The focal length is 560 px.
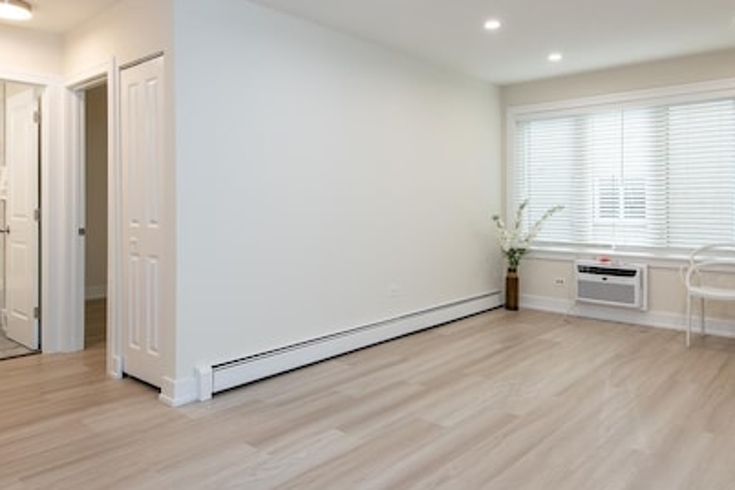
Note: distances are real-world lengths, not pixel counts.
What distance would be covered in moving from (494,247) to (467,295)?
78 cm

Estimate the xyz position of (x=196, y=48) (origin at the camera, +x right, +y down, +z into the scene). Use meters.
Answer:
(-1.10, -1.28, 3.58)

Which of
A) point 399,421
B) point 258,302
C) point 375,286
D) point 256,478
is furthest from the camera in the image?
point 375,286

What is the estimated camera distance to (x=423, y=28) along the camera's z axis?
175 inches

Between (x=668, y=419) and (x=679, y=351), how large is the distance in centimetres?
163

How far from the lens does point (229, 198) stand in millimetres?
3837

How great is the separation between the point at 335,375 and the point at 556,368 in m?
1.65

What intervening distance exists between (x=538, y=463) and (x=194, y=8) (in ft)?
10.9

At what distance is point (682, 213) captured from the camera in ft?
17.6

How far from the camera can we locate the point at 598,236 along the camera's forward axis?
19.7 feet

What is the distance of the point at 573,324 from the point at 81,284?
4611 mm

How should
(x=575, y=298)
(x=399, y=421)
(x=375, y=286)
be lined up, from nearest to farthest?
(x=399, y=421)
(x=375, y=286)
(x=575, y=298)

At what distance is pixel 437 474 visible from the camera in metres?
2.66

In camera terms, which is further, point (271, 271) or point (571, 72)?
point (571, 72)

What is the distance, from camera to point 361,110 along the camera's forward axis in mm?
4793

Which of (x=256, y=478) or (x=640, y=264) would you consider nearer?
(x=256, y=478)

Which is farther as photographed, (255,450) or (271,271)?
(271,271)

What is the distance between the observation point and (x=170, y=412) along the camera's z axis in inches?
138

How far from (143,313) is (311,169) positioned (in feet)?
5.18

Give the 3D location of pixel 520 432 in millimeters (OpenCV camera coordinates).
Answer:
(833, 1006, 3100)

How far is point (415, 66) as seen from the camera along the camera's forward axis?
5.35m

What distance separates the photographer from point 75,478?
107 inches

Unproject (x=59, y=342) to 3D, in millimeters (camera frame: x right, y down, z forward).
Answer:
(-2562, 798, 4888)
